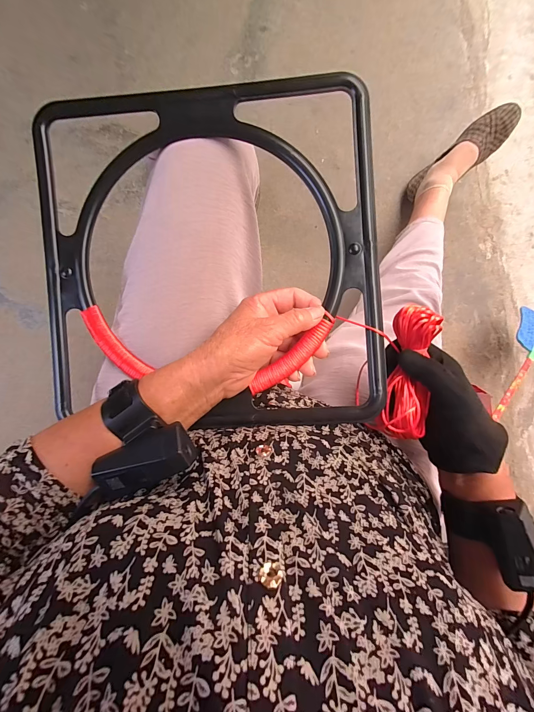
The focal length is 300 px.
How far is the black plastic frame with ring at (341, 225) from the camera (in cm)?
29.8
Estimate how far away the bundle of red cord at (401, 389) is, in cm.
28.7
